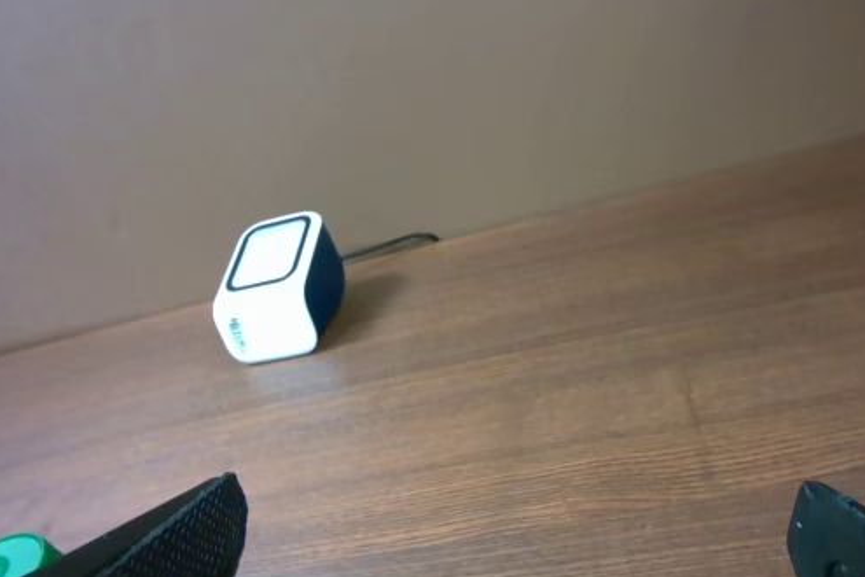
by how far is the green-lidded jar located at (20, 553) above or below the gripper axis in the wrist cam image
Measure in cm. Tell me briefly. -> Roughly 12.9cm down.
Which way is the green-lidded jar located at (20, 553) from the fingertips, left or right, and how far? Measure in cm. Tell me briefly. -> About 21.5cm left, I think.
Looking down the gripper's axis, how far ahead of the tips is the green-lidded jar located at (20, 553)? Measure in cm. Tell me briefly. -> 10.1cm more.
